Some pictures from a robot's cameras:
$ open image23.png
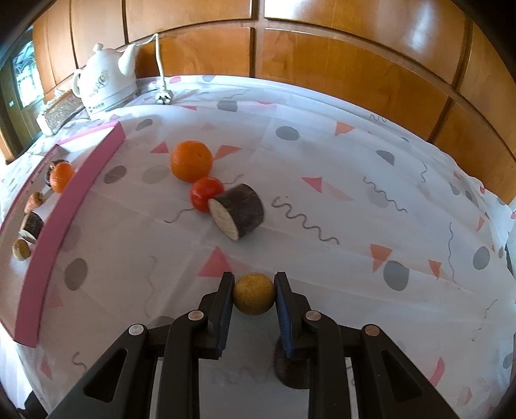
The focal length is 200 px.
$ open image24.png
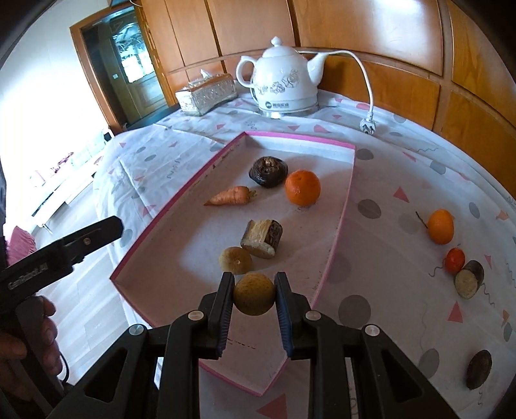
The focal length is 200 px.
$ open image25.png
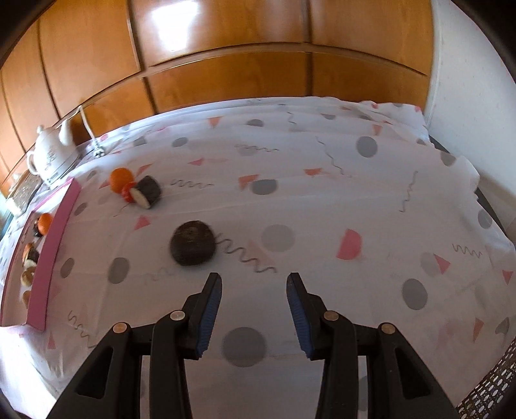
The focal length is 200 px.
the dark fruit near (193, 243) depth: 6 inches
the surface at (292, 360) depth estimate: 4 inches
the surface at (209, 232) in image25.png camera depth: 7 inches
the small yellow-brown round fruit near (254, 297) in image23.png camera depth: 4 inches
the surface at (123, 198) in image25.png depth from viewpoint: 10 inches
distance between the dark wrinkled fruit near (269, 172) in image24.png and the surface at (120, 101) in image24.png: 173 inches
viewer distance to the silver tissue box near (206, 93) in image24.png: 20 inches
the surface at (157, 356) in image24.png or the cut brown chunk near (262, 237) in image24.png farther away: the cut brown chunk near (262, 237) in image24.png
